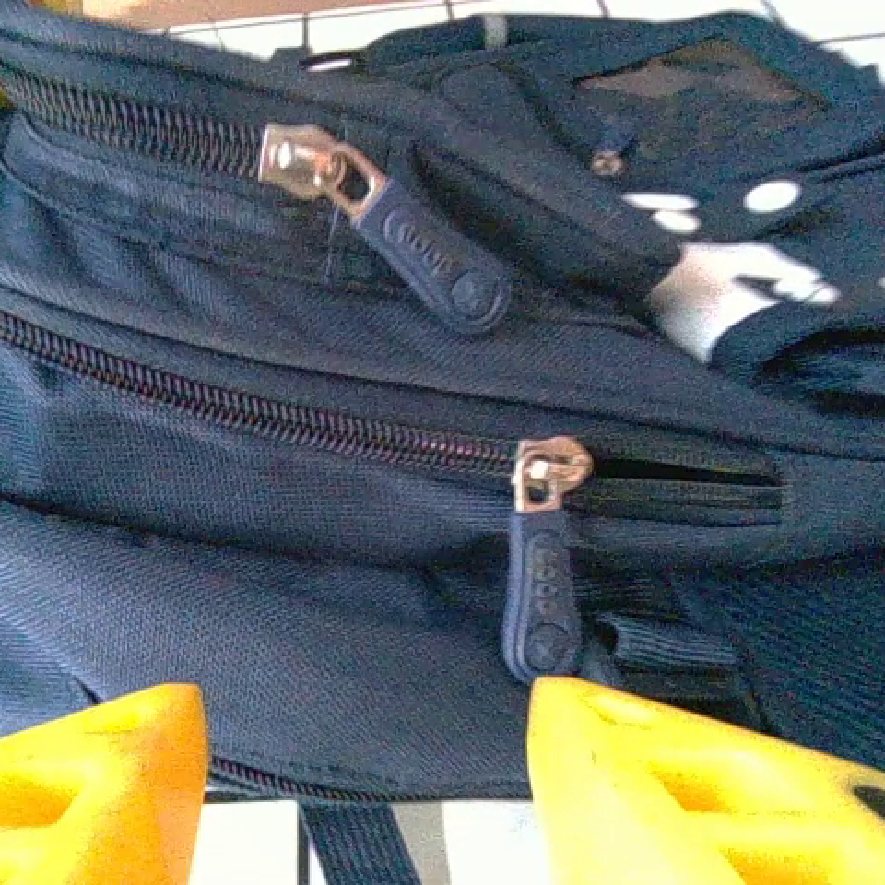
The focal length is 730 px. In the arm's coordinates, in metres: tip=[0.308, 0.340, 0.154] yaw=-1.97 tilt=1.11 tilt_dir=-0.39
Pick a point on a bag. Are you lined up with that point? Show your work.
Bag: pixel (128, 554)
Spot straight below the gripper: (372, 788)
Gap right in the picture ~ -0.041 m
Gap up in the picture ~ 0.033 m
Picture right, in the arm's axes = (cos(yaw), sin(yaw)) = (cos(-1.97), sin(-1.97)) = (-0.389, -0.921)
Picture up, in the arm's axes = (-sin(yaw), cos(yaw)) = (0.921, -0.389)
Move = gap right * picture right + gap up * picture up = -0.041 * (-0.389, -0.921) + 0.033 * (0.921, -0.389) = (0.046, 0.025) m
Target = tip + move = (0.308, 0.340) + (0.046, 0.025) = (0.354, 0.365) m
Distance to move = sqrt(0.046**2 + 0.025**2) = 0.052 m
Lined up (within 0.02 m)? 0.052 >= 0.02, so no
